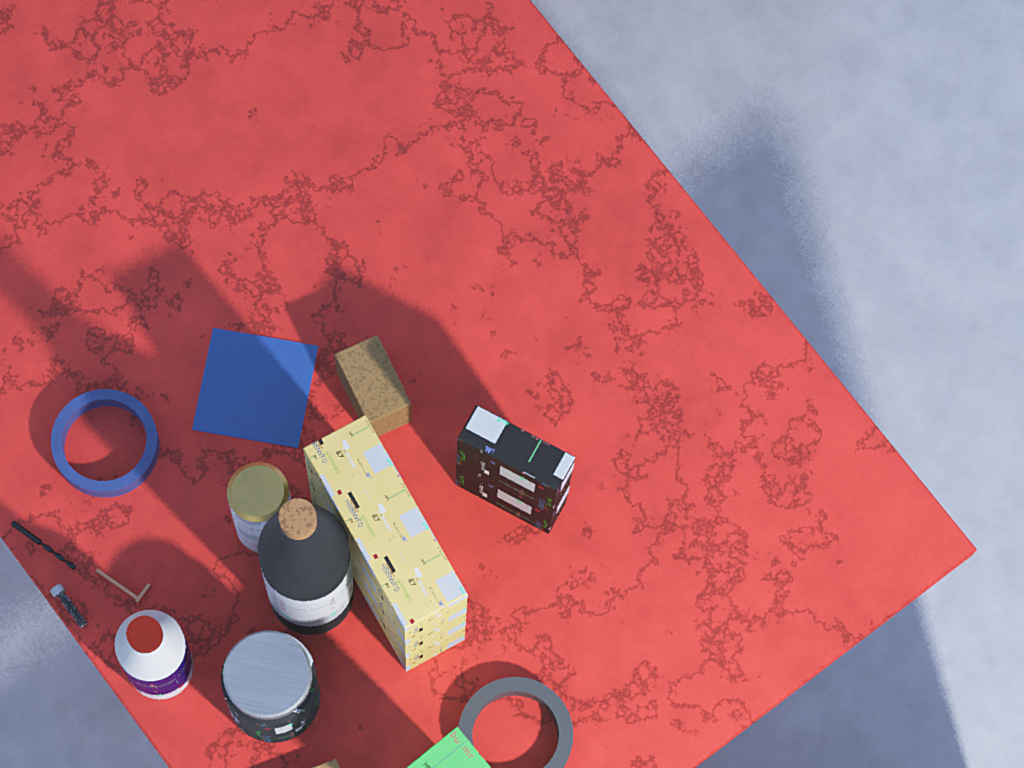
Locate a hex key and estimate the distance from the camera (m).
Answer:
(123, 587), 2.613 m

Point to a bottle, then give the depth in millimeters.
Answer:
(306, 567), 2405 millimeters

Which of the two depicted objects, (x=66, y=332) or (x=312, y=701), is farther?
(x=66, y=332)

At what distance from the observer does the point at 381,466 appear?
96.33 inches

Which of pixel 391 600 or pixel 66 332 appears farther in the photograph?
pixel 66 332

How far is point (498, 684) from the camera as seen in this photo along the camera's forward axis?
2580 mm

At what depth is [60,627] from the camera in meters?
3.421

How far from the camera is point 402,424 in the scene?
266.1 centimetres

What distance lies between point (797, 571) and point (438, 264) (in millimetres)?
434

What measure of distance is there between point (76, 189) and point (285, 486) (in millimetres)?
398

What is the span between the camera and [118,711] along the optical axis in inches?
133.74

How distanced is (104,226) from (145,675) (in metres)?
0.457

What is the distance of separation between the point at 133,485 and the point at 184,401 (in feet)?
0.306

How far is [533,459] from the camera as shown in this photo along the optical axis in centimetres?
248.7

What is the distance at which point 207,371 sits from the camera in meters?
2.672

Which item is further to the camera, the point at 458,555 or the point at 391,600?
the point at 458,555

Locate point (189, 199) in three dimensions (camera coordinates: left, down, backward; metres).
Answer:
(0.299, -0.171, -2.719)

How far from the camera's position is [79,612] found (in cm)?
260.4

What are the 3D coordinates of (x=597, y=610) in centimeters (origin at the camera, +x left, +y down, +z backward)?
(-7.7, 20.3, -262.5)
